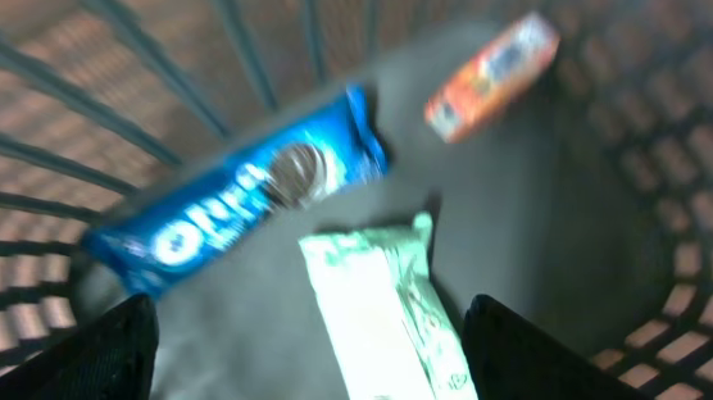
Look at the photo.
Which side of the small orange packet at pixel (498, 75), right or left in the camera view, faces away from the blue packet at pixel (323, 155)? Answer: right
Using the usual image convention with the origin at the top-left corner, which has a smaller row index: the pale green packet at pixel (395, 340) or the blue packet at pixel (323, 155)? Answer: the blue packet
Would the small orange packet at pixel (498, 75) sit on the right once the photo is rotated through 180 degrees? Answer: no
